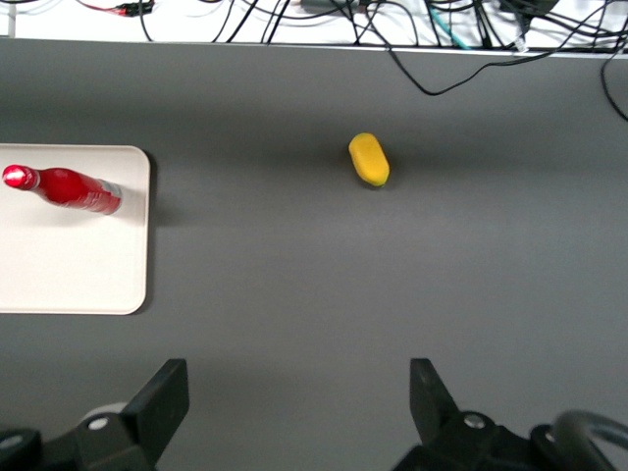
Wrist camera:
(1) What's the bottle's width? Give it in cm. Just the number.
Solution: 4.7
